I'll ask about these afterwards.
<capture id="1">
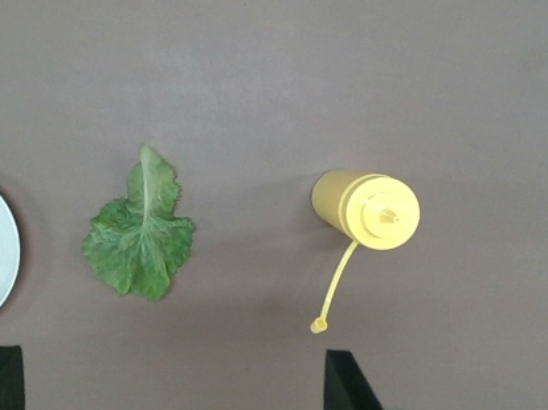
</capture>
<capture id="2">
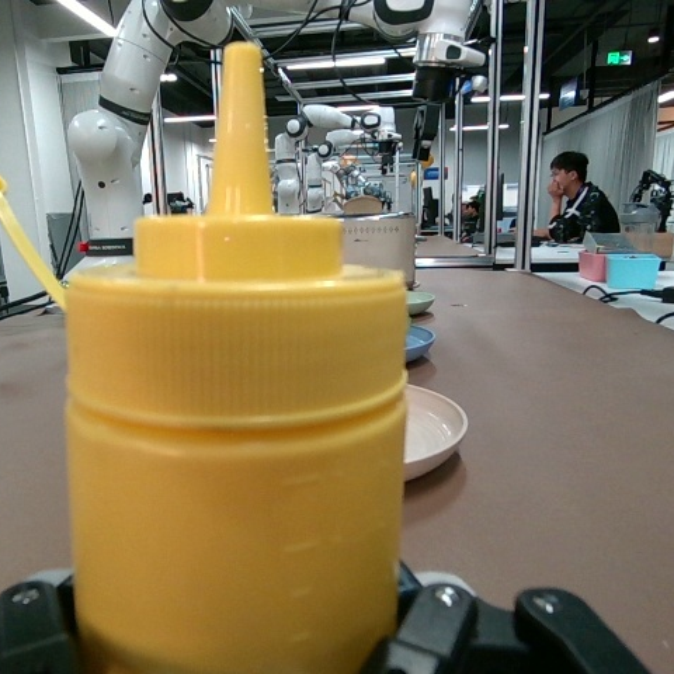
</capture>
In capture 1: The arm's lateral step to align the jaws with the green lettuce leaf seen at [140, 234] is 66 millimeters to the left.
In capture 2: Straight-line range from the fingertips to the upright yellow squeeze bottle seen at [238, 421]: 100 millimeters.
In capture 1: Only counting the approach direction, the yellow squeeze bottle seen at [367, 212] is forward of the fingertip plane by 256 millimeters.
